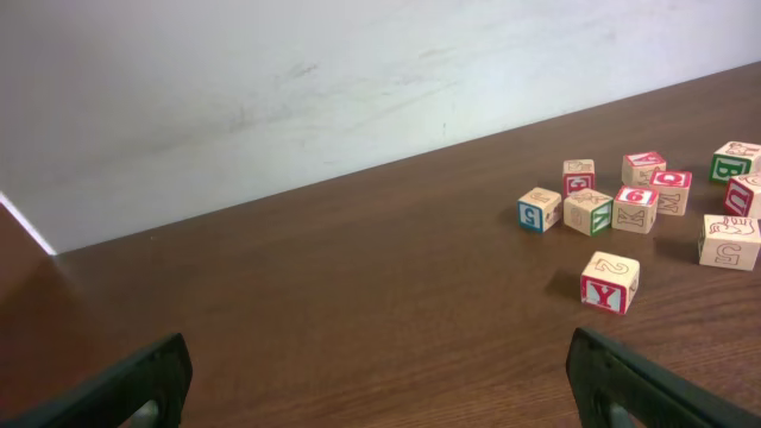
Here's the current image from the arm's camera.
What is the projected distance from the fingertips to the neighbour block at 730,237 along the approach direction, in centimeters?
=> ~17.6 cm
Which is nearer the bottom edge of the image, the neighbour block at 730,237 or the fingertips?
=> the fingertips
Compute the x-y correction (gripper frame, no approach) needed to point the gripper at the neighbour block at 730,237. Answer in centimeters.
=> right 25.8 cm, then down 6.7 cm
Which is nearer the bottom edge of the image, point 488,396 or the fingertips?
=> point 488,396
